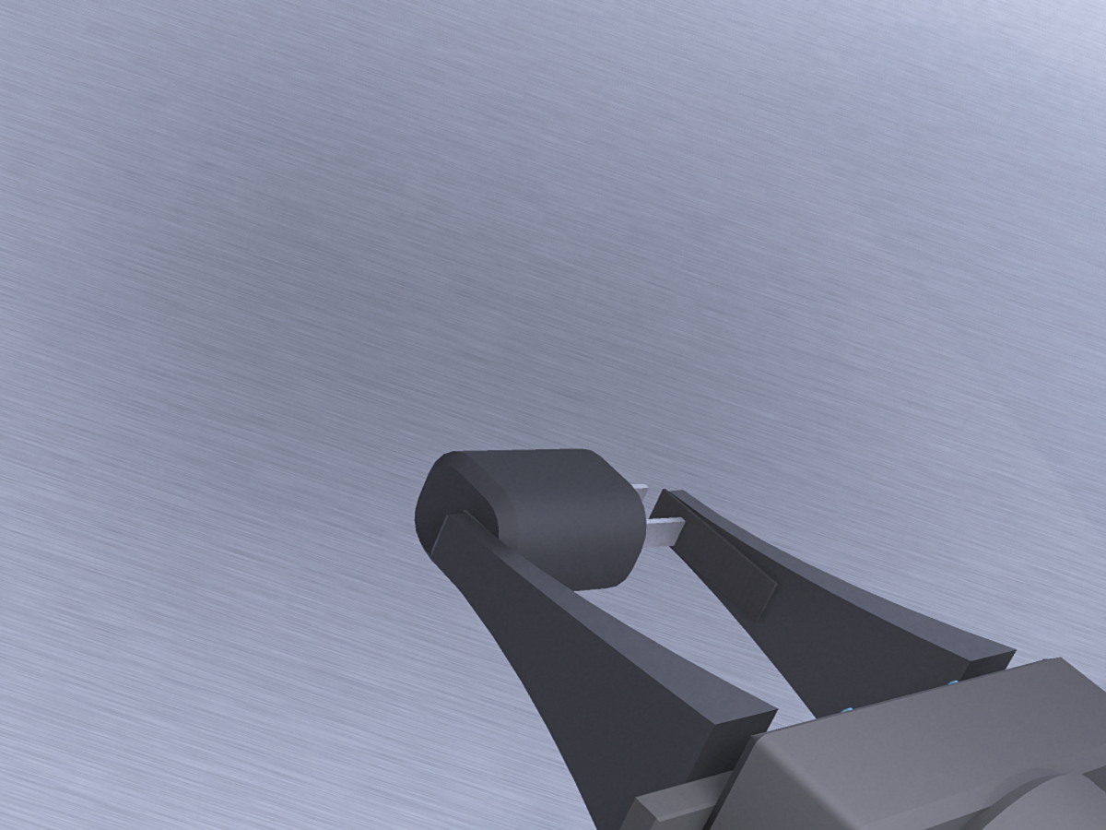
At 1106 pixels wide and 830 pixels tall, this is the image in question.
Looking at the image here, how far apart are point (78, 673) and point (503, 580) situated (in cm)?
51.7

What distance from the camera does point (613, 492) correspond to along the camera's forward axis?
40.1 cm

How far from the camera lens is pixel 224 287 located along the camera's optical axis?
3.634 feet

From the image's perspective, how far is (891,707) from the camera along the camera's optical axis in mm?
340

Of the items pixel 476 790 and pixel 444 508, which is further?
pixel 476 790

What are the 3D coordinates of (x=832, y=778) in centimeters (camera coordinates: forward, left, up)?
(31.2, -4.4, -5.7)

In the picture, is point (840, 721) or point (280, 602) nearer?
point (840, 721)

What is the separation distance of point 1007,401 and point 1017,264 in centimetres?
19.6

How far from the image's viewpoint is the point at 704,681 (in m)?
0.340

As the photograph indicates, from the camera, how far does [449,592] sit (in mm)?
956

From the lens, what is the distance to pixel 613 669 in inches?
13.59

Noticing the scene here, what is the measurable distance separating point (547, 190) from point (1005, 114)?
514 mm

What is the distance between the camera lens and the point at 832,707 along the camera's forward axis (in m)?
0.402

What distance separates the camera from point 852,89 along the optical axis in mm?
1591

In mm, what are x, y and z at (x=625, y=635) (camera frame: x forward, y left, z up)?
(352, -13, -39)

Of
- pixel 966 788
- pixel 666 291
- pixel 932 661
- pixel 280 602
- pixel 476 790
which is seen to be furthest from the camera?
pixel 666 291

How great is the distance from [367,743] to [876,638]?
0.498 meters
